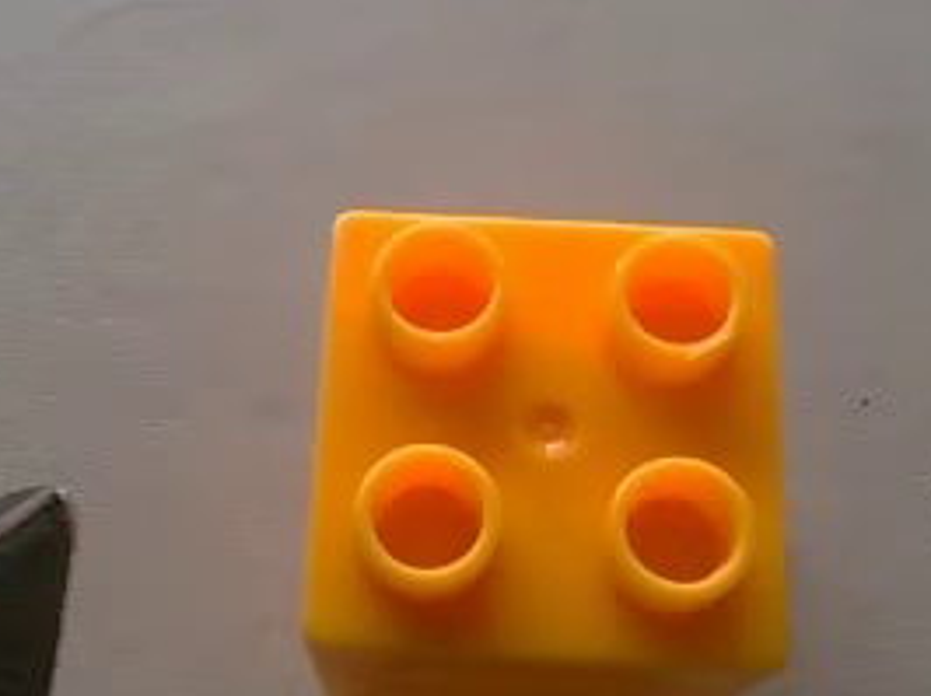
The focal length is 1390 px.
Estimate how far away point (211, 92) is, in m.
0.15
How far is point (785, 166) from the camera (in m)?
0.15
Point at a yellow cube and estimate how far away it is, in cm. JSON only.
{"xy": [551, 470], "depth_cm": 9.7}
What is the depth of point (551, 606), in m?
0.09
